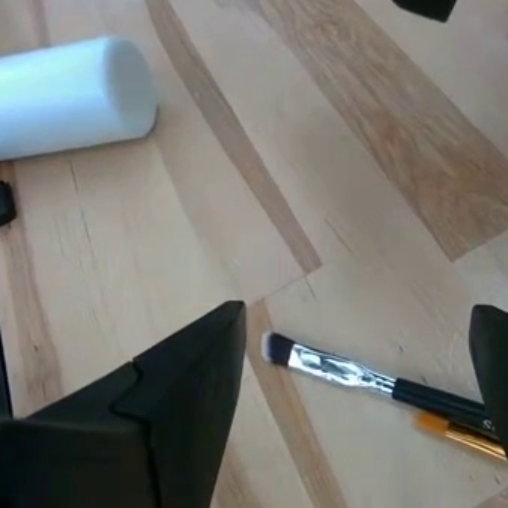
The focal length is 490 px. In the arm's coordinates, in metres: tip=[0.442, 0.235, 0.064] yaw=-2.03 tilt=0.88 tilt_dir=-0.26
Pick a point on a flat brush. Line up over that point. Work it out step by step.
Flat brush: at (350, 373)
Going straight down, the gripper lands at: (390, 387)
Offset right in the image ≈ -0.014 m
Offset up in the image ≈ 0.006 m
Image right, in the arm's axes = (cos(yaw), sin(yaw)) = (cos(-2.03), sin(-2.03)) = (-0.443, -0.896)
Image up, in the arm's axes = (-sin(yaw), cos(yaw)) = (0.896, -0.443)
Move = offset right × image right + offset up × image up = -0.014 × (-0.443, -0.896) + 0.006 × (0.896, -0.443) = (0.012, 0.010) m
New position = tip + move = (0.442, 0.235) + (0.012, 0.010) = (0.454, 0.245) m
Distance to move = √(0.012² + 0.010²) = 0.016 m
Already lined up (within 0.02 m)? 0.016 < 0.02, so yes
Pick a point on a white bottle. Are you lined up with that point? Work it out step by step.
White bottle: at (5, 102)
Going straight down, the gripper lands at: (390, 387)
Offset right in the image ≈ -0.167 m
Offset up in the image ≈ 0.130 m
Image right, in the arm's axes = (cos(yaw), sin(yaw)) = (cos(-2.03), sin(-2.03)) = (-0.443, -0.896)
Image up, in the arm's axes = (-sin(yaw), cos(yaw)) = (0.896, -0.443)
Move = offset right × image right + offset up × image up = -0.167 × (-0.443, -0.896) + 0.130 × (0.896, -0.443) = (0.190, 0.092) m
New position = tip + move = (0.442, 0.235) + (0.190, 0.092) = (0.632, 0.327) m
Distance to move = √(0.190² + 0.092²) = 0.211 m
Lined up (within 0.02 m)? 0.211 ≥ 0.02, so no
